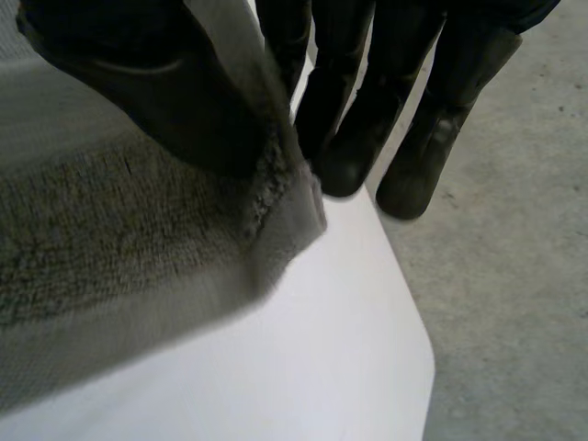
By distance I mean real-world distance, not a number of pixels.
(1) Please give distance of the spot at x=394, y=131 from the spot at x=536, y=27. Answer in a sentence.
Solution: I get 197 mm.
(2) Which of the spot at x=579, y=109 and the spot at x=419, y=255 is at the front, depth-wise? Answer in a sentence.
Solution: Pretty sure it's the spot at x=579, y=109.
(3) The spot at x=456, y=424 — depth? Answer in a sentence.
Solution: It's roughly 590 mm from the lens.
